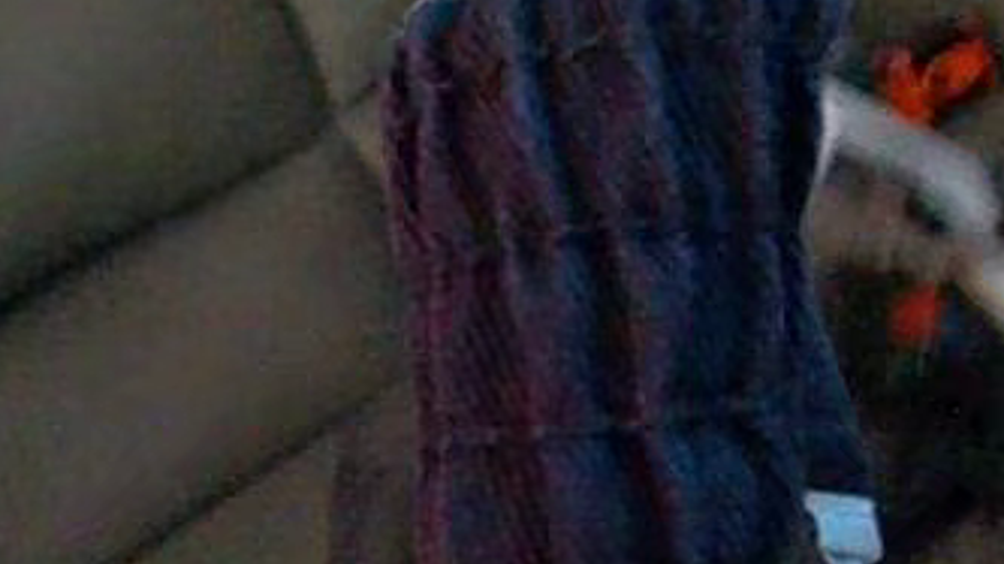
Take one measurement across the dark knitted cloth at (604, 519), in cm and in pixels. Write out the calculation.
Physical span ≈ 2.0 cm
Opposite edges: (417, 526), (799, 512)
Span in pixels = √((799 - 417)² + (526 - 512)²) = 382 px
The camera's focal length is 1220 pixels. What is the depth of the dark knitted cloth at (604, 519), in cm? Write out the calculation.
Distance = focal length · physical span / span in pixels = 1220 · 2.0 / 382 = 6.4 cm
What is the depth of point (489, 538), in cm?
6.3
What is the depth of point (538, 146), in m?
0.07
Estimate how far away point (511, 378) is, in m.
0.07
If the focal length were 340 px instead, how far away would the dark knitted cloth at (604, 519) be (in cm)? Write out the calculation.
Distance = focal length · physical span / span in pixels = 340 · 2.0 / 382 = 1.8 cm
